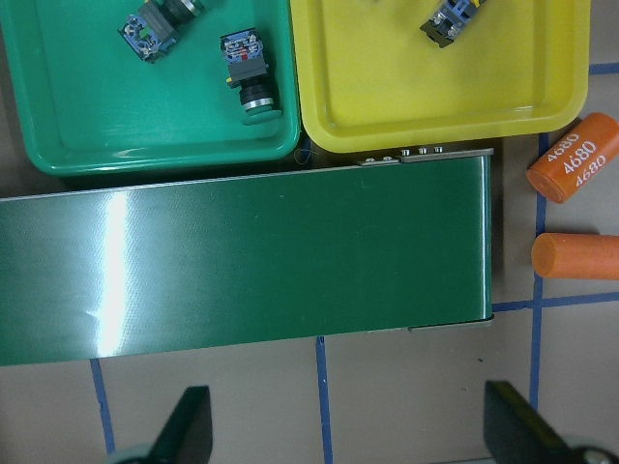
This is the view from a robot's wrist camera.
The gap from the gripper tips to the orange cylinder near x=574, y=159 is around 363 millimetres.
